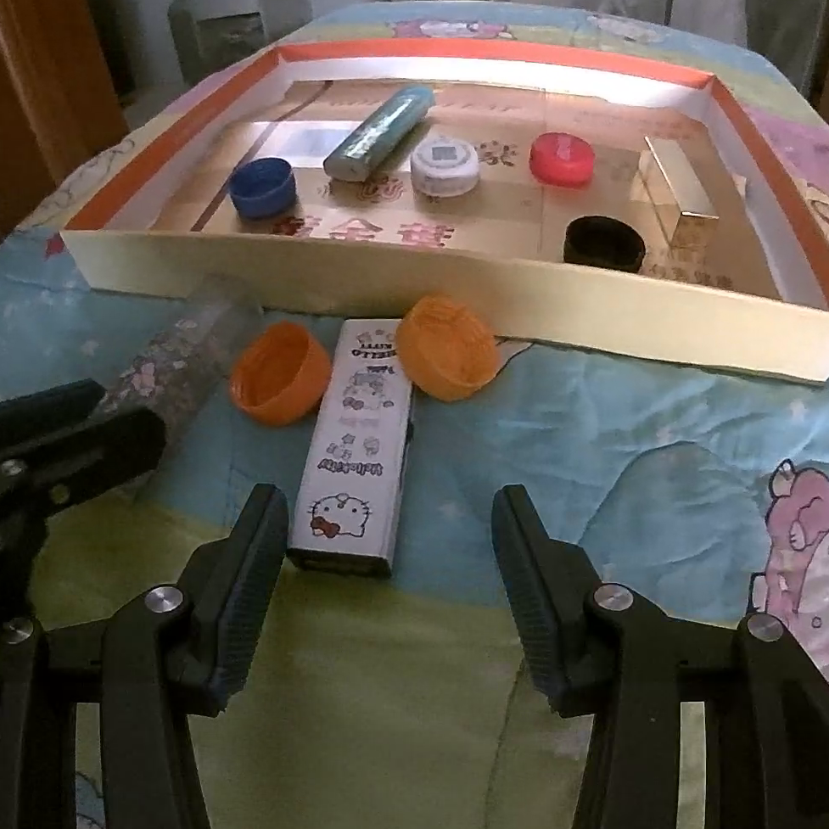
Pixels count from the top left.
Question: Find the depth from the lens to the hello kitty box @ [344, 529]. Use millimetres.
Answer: 119

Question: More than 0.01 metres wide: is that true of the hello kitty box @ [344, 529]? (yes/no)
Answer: Yes

